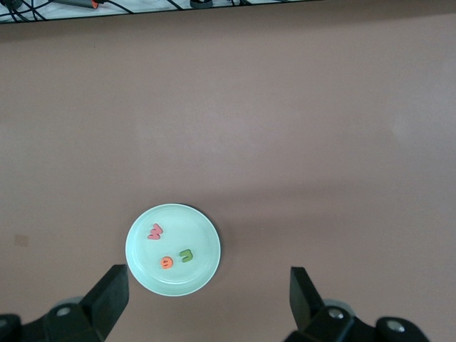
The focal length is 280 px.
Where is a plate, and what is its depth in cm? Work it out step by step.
Pixel: (173, 241)
Edge pixels: (125, 250), (220, 250)
Size in pixels = 220 - 125 = 95 px
Physical size: about 19.9 cm
Distance = focal length * physical size / size in pixels = 280 * 19.9 / 95 = 58.7 cm
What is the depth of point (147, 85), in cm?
57.7
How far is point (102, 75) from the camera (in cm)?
57.6
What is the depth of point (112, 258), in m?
0.60
